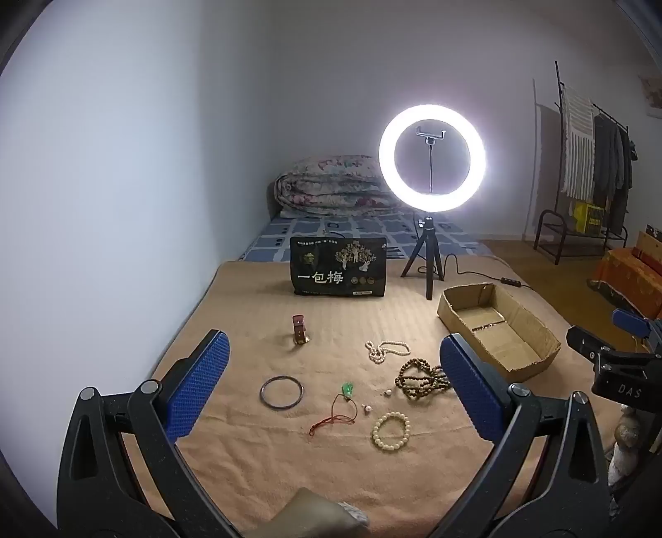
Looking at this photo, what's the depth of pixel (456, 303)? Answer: about 539 mm
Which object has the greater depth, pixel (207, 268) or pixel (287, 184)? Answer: pixel (287, 184)
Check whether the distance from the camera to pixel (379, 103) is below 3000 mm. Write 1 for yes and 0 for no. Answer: 1
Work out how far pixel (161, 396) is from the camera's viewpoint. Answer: about 61 mm
